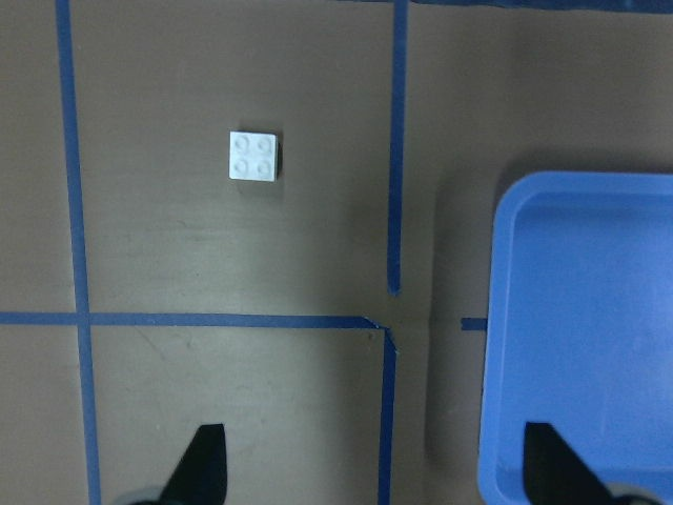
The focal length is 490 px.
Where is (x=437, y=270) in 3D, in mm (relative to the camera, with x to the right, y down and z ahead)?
(77, 13, 382)

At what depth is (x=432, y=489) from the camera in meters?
0.41

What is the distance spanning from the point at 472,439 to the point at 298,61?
1.085 ft

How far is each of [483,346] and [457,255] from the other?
7.9cm

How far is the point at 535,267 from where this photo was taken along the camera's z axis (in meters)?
0.38

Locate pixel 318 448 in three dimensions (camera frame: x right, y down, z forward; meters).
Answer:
(-0.018, 0.161, 0.405)

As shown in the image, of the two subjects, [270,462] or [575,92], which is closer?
[575,92]

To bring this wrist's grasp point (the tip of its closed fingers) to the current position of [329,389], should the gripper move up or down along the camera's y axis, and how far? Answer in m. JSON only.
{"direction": "down", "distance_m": 0.053}

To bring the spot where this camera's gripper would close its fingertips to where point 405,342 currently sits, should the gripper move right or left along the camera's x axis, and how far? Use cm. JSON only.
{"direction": "right", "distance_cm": 4.1}

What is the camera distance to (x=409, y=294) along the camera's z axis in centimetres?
38.5

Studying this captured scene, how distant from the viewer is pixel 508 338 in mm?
391

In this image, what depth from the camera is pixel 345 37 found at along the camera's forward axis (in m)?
0.35

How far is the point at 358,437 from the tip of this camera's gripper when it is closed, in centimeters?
26.1

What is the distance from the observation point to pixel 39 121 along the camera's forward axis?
14.08 inches

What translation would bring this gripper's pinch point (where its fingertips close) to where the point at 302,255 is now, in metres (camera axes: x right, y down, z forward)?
(-0.041, -0.057, 0.218)

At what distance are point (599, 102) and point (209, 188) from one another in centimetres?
30.0

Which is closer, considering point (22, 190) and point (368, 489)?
point (22, 190)

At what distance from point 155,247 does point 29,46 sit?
16.8 centimetres

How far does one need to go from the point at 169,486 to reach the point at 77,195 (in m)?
0.32

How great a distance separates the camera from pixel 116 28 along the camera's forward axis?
1.144 feet

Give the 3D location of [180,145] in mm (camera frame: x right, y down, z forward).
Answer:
(-118, -81, 363)

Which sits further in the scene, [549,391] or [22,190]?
[549,391]

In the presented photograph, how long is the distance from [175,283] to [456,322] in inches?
8.82

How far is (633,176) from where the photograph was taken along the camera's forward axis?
1.114 ft

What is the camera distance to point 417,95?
36.1 cm
